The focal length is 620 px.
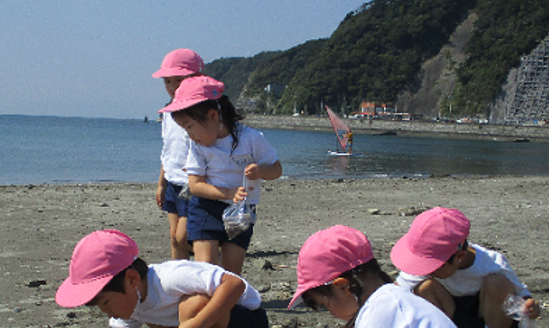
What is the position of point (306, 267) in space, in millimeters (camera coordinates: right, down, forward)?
(114, 374, 2241)

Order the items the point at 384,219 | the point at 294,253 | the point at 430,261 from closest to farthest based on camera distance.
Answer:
the point at 430,261 < the point at 294,253 < the point at 384,219

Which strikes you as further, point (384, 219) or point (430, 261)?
point (384, 219)

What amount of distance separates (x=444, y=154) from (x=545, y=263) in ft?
119

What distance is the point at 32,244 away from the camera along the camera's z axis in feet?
24.1

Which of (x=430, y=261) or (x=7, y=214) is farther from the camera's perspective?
(x=7, y=214)

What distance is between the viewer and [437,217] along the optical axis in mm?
2845

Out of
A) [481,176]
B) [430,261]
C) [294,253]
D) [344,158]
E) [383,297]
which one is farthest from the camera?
[344,158]

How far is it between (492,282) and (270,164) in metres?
1.42

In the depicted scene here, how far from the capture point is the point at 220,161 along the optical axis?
378cm

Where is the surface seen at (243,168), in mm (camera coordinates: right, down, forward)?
(-193, 27, 3827)

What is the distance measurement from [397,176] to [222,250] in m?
20.0

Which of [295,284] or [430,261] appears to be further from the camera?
[295,284]

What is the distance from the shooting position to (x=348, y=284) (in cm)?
226

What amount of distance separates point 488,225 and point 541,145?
5590cm

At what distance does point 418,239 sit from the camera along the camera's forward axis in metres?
2.87

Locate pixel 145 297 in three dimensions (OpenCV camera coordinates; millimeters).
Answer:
(-601, 628, 2822)

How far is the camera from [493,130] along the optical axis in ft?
261

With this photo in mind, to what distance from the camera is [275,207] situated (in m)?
11.7

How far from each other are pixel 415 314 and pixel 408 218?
814cm

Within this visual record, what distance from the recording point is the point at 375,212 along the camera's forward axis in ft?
35.2

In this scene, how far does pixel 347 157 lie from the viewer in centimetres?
3549

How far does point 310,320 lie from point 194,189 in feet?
4.50
